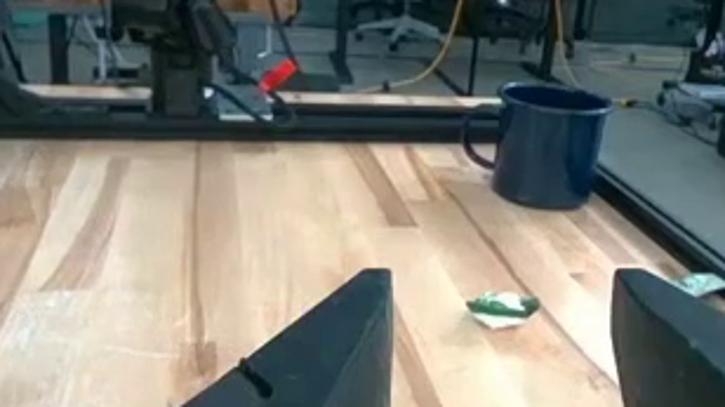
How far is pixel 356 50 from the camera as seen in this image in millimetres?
4398

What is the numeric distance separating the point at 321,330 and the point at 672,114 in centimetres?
434.5

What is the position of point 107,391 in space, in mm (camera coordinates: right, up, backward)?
(-123, -91, -392)

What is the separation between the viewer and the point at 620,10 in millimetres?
4683

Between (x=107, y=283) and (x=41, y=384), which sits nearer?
(x=41, y=384)

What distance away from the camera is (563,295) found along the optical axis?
50.6 centimetres

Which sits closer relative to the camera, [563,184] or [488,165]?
[563,184]

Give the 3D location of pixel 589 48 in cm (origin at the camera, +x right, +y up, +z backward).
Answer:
(153.8, 104.9, -501.2)

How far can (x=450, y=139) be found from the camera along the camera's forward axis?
0.794m

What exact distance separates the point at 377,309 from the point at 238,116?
26.64 inches

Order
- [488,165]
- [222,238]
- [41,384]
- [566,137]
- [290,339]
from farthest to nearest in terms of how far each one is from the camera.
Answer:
[488,165], [566,137], [222,238], [41,384], [290,339]

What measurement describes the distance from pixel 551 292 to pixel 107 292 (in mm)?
280

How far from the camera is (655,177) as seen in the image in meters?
3.112

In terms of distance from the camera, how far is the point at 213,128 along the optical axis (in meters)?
0.739

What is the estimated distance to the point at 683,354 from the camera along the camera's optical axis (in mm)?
82

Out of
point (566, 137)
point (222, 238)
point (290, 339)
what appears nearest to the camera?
point (290, 339)

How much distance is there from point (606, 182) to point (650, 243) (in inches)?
3.72

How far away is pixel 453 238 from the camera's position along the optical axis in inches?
22.80

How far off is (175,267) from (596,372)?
0.893 feet

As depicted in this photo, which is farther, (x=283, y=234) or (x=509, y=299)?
(x=283, y=234)

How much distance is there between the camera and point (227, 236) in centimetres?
55.7

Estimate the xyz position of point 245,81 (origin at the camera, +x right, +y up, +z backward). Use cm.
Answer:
(-11.3, 12.3, -78.1)

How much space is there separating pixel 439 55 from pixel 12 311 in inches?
161.43
